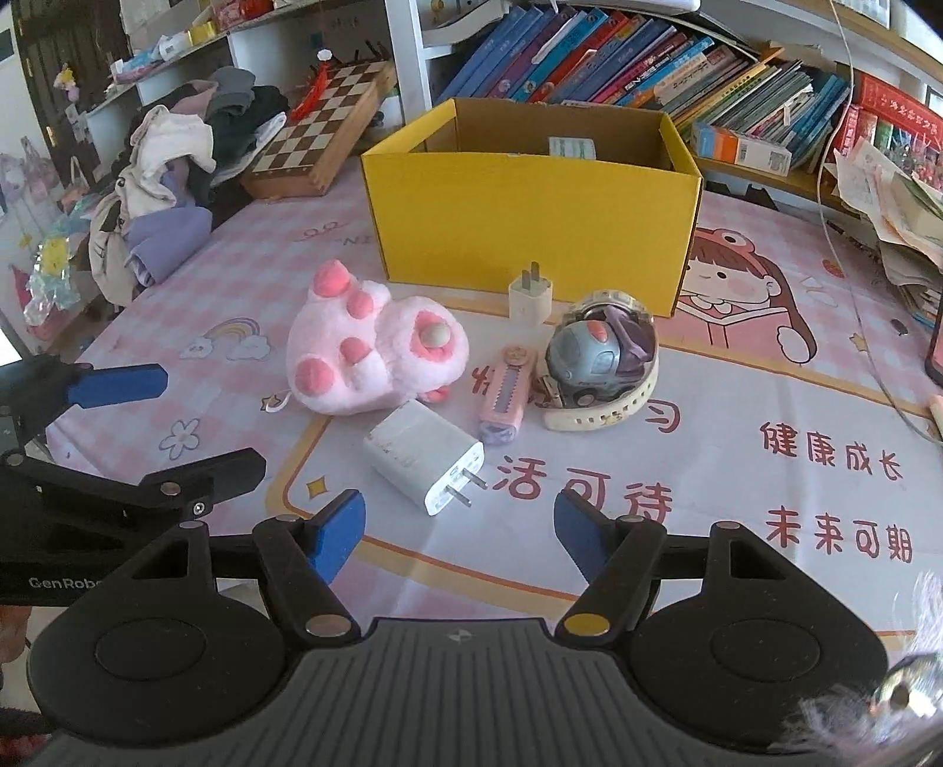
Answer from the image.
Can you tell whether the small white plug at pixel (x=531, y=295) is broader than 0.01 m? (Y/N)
Y

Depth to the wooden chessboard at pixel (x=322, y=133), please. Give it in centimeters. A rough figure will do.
Maybe 52 cm.

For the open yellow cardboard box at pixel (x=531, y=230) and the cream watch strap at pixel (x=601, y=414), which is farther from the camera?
I think the open yellow cardboard box.

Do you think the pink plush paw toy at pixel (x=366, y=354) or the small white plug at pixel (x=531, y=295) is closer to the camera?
The nearer one is the pink plush paw toy.

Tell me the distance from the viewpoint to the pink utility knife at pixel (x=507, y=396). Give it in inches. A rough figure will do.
Somewhere near 10 in.

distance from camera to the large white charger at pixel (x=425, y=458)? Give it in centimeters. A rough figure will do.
Estimated at 22 cm.

